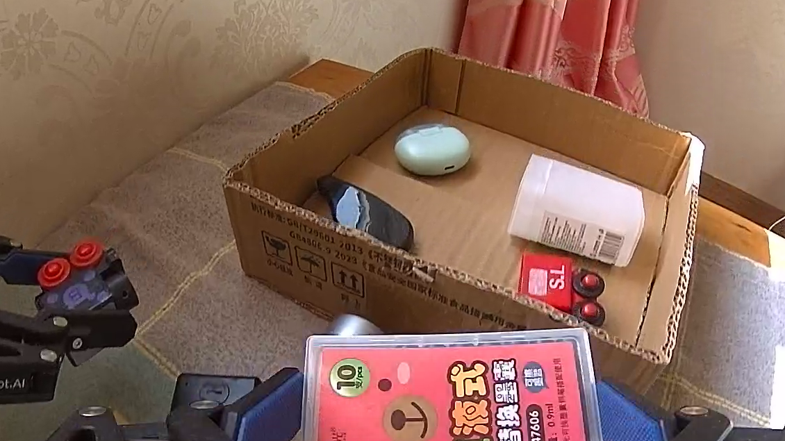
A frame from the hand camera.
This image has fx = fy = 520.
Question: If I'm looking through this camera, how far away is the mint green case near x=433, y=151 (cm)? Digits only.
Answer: 38

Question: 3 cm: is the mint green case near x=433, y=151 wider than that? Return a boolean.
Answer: True

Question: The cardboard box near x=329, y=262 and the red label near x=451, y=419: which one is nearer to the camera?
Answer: red label

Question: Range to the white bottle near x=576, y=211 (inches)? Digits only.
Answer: 12

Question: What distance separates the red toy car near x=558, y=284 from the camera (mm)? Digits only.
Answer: 286

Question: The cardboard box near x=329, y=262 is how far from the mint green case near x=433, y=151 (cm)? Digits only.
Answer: 15

